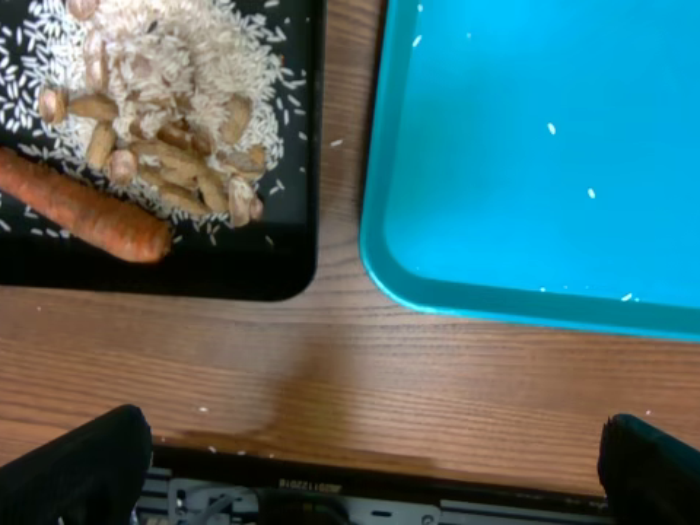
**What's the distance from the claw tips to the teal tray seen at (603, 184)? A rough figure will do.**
Measured at the fingertips, my distance to the teal tray is 220 millimeters.

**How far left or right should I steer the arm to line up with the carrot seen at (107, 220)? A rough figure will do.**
The arm's lateral step to align the jaws with the carrot is 136 millimeters to the left.

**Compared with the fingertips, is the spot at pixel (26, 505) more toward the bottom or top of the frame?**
The spot at pixel (26, 505) is nearer the bottom of the frame than the fingertips.

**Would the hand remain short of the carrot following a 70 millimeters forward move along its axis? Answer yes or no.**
yes

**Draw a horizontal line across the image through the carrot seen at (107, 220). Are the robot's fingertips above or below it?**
In the image, the robot's fingertips are below the carrot seen at (107, 220).

